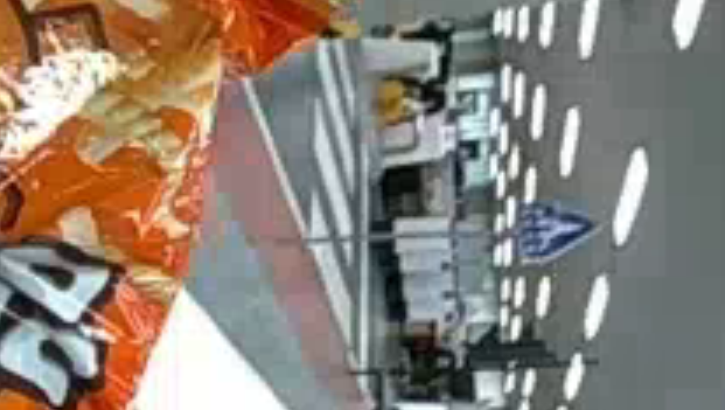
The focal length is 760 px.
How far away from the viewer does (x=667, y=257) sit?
6154 millimetres

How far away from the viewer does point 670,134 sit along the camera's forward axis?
5.99 metres

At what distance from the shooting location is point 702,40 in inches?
209.37

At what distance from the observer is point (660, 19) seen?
20.104 ft

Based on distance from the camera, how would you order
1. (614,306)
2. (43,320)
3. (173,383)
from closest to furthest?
(43,320)
(173,383)
(614,306)

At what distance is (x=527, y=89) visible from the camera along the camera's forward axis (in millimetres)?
10076

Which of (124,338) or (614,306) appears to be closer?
(124,338)

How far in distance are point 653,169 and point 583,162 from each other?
2.04m

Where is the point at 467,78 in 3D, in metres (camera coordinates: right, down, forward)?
(1.330, -1.661, 10.568)

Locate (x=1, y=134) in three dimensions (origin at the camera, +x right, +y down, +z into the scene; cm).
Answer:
(-10.7, -2.1, 21.4)

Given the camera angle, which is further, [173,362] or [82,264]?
[173,362]

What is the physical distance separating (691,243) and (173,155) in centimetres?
587.1

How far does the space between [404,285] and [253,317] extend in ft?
15.63

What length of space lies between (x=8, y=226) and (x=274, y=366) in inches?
168.91

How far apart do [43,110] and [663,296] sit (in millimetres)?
6569

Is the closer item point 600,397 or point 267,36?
point 267,36

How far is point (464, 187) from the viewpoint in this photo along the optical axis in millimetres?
10542

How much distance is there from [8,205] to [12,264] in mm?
19

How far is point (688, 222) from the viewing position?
18.630ft

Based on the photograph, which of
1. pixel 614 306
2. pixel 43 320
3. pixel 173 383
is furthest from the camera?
pixel 614 306

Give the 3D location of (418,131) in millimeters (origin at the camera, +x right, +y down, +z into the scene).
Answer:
(627, -878, 9494)

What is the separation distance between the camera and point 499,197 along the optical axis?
34.906ft

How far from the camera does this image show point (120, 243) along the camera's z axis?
0.760 ft
